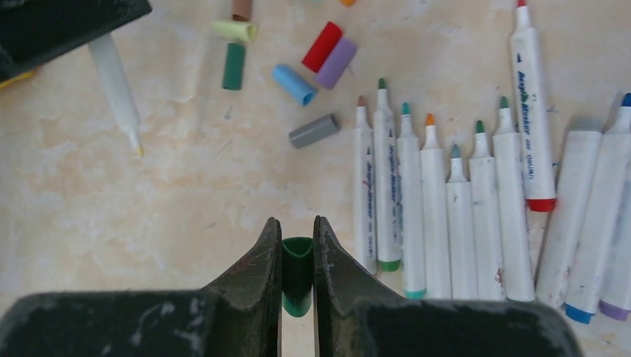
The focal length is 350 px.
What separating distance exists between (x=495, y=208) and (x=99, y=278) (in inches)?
12.04

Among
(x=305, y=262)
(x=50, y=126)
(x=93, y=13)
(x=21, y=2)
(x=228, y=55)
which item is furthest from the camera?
(x=50, y=126)

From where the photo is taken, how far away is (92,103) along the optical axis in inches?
11.38

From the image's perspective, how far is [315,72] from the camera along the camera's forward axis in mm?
219

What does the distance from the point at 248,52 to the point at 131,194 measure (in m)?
0.15

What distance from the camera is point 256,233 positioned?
237 millimetres

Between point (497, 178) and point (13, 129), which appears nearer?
point (497, 178)

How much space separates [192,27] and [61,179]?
184 millimetres

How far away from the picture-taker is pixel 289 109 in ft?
0.75

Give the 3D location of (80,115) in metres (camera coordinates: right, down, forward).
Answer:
(-0.206, -0.055, 0.294)

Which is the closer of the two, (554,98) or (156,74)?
(554,98)

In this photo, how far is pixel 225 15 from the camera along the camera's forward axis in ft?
0.80

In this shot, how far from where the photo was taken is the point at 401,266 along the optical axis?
202mm

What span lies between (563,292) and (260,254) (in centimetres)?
15.8

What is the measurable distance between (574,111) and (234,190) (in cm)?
20.5

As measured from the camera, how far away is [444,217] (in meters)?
0.19

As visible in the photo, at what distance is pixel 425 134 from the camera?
7.88 inches

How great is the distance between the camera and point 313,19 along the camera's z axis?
0.728 ft

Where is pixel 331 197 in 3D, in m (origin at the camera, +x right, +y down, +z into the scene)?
(0.010, 0.012, 0.219)

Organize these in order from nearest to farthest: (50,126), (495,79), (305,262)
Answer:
(305,262) < (495,79) < (50,126)

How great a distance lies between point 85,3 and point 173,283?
19.2cm

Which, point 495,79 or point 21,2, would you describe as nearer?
point 21,2

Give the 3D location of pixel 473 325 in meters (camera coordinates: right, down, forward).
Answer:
(0.015, 0.014, 0.033)
